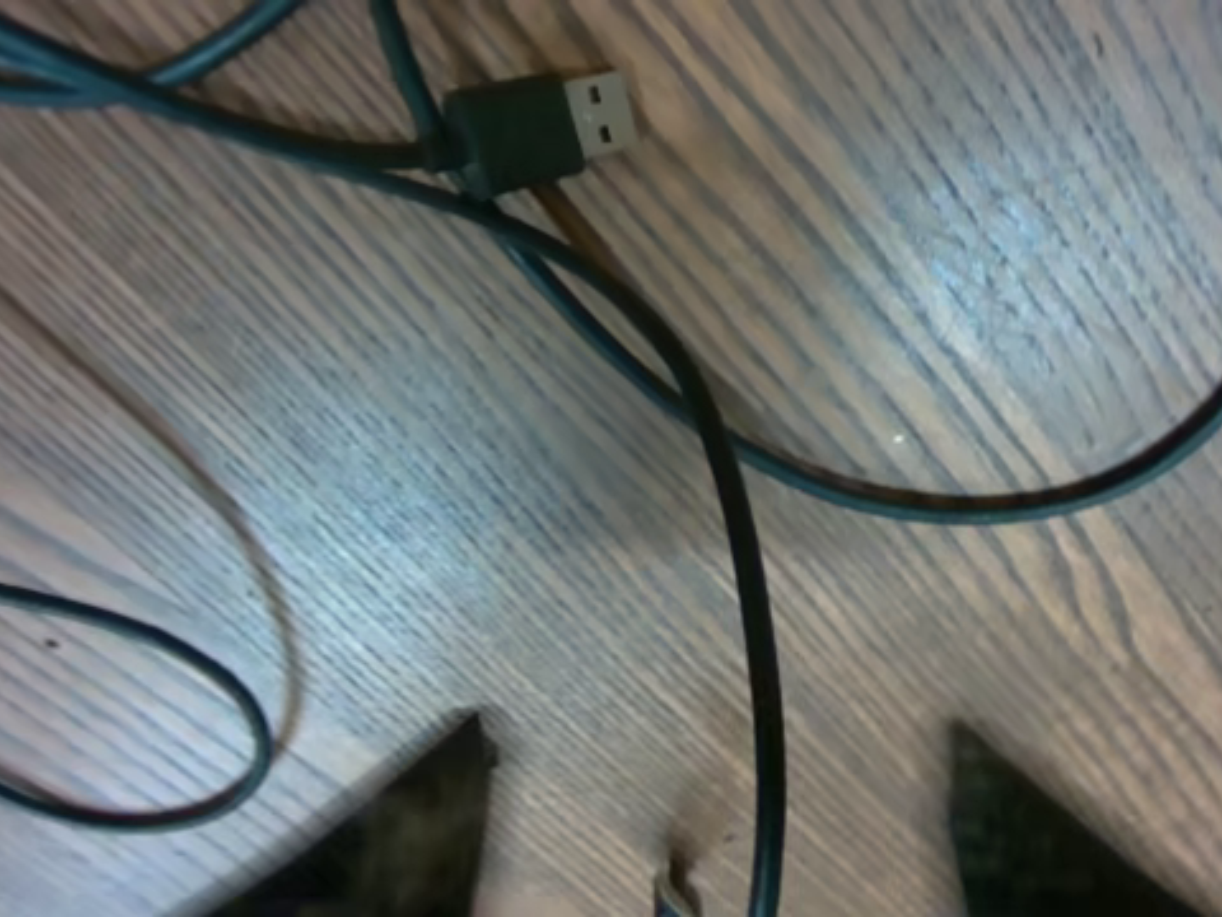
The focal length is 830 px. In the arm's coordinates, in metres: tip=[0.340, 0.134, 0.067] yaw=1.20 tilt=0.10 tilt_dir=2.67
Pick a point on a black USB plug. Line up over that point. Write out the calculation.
Black USB plug: at (546, 115)
Where the gripper would land: (718, 495)
Error right in the image ≈ -0.026 m
Error up in the image ≈ 0.069 m
Image right, in the arm's axes = (cos(yaw), sin(yaw)) = (cos(1.20), sin(1.20)) = (0.362, 0.932)
Image up, in the arm's axes = (-sin(yaw), cos(yaw)) = (-0.932, 0.362)
Move = error right × image right + error up × image up = -0.026 × (0.362, 0.932) + 0.069 × (-0.932, 0.362) = (-0.074, 0.001) m
New position = tip + move = (0.340, 0.134) + (-0.074, 0.001) = (0.266, 0.135) m
Length of the move = √((-0.074)² + 0.001²) = 0.074 m
Lined up before moving (within 0.02 m)? 0.074 ≥ 0.02, so no
